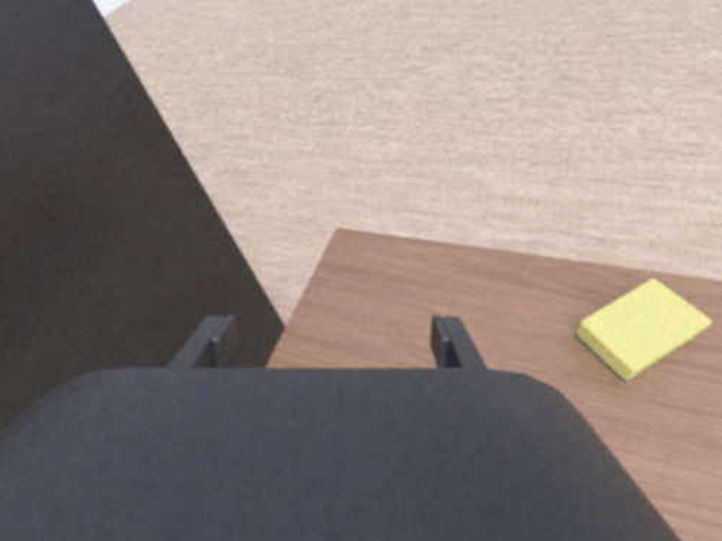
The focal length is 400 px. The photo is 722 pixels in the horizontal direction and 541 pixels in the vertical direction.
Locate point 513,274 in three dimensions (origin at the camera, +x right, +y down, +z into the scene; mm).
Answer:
(210, 6, 549)

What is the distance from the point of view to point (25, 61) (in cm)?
44.1

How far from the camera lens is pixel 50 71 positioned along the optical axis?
1.524ft

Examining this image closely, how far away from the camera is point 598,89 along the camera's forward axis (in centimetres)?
211.5

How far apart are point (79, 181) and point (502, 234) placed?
1422 mm

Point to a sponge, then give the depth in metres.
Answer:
[639, 329], 0.436 metres

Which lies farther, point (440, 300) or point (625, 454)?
point (440, 300)

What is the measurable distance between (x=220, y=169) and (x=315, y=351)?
194.4 cm

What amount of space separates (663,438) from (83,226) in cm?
72.1

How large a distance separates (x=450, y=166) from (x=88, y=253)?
1.656m

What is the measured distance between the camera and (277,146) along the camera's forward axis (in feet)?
7.413

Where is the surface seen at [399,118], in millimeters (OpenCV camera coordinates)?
(213, -838, 2240)

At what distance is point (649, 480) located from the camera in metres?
0.372

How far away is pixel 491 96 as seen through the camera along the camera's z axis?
87.87 inches

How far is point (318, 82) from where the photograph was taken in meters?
2.668

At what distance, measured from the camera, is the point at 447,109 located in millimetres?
2219
